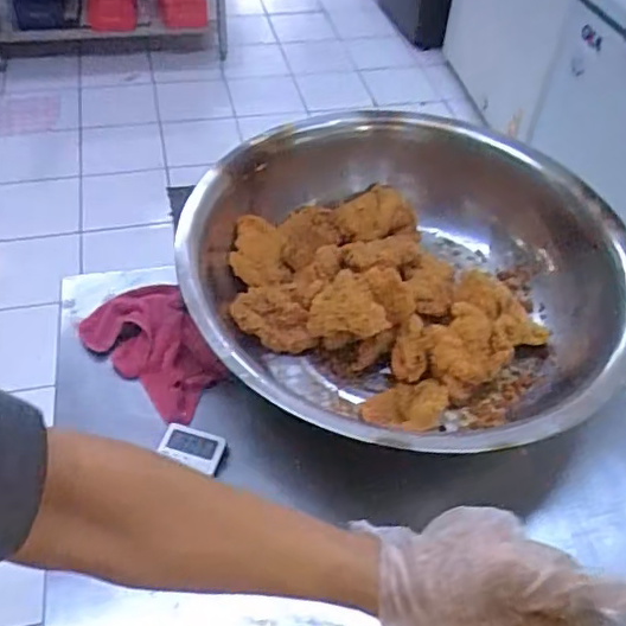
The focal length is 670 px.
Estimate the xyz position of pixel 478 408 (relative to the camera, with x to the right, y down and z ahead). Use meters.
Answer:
(0.210, 0.120, 0.856)

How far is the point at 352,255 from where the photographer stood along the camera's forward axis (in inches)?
37.60

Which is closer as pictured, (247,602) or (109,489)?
(109,489)

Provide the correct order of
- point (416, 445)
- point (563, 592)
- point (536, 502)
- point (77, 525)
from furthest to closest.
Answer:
point (536, 502) > point (416, 445) > point (563, 592) > point (77, 525)

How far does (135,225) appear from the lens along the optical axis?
9.042 feet

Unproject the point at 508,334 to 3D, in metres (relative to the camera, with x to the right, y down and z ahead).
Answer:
(0.240, 0.027, 0.825)

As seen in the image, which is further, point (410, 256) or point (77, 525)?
point (410, 256)

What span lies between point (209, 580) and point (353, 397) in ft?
1.41

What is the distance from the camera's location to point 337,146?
1.01 meters

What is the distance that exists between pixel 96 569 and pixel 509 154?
0.78 metres

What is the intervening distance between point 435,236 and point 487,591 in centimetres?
67.1

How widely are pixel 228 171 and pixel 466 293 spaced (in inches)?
14.25

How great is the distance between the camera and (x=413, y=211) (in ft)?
3.33

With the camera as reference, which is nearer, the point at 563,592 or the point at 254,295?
the point at 563,592

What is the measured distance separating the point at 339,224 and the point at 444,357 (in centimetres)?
30.1

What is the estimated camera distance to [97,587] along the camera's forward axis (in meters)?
0.68

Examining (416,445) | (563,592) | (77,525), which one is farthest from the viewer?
(416,445)

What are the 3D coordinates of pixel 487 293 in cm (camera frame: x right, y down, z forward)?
(23.2, -2.6, 88.9)

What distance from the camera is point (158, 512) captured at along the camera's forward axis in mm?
412

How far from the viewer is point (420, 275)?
0.97 m

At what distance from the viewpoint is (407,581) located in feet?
1.52

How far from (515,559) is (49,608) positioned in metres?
0.46

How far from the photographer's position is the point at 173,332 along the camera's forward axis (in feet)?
2.86
